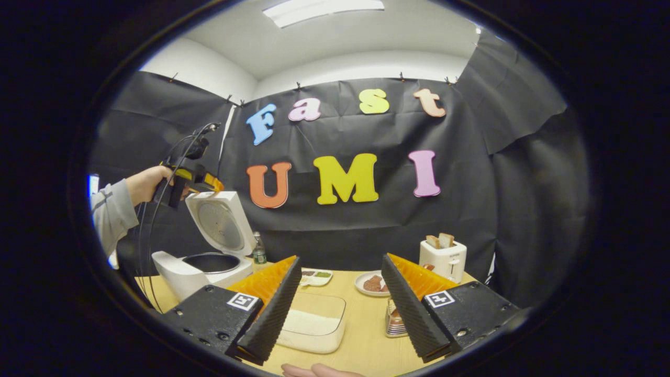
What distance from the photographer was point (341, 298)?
1.485 feet

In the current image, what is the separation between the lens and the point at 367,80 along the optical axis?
104.2cm

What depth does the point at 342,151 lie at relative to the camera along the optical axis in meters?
0.965

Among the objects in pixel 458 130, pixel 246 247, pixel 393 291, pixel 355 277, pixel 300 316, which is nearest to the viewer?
pixel 393 291

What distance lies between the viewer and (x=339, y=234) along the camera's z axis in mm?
921

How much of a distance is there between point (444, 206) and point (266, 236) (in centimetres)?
105.3

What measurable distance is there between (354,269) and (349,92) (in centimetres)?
134.2

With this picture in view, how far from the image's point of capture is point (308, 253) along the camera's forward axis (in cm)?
92.6

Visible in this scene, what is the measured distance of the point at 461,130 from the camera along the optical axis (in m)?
0.821

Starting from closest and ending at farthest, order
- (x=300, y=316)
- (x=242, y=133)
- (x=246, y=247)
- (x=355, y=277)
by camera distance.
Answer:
(x=300, y=316) → (x=246, y=247) → (x=355, y=277) → (x=242, y=133)

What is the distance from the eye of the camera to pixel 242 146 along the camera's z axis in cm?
100.9

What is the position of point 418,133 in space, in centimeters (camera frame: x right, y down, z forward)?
(50.0, -40.2, 89.9)

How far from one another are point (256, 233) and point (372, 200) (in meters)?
0.627

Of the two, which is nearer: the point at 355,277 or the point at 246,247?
the point at 246,247

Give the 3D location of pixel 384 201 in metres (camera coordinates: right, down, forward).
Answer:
(0.261, 0.067, 0.900)

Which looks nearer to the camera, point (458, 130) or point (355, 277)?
point (355, 277)

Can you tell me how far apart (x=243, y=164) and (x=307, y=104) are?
0.634m

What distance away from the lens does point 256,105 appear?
43.67 inches

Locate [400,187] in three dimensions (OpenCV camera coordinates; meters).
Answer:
(0.350, -0.022, 0.889)

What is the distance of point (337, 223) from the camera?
934mm

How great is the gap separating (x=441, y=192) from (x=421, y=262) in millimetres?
474

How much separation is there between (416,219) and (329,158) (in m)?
0.632

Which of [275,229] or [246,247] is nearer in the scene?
[246,247]
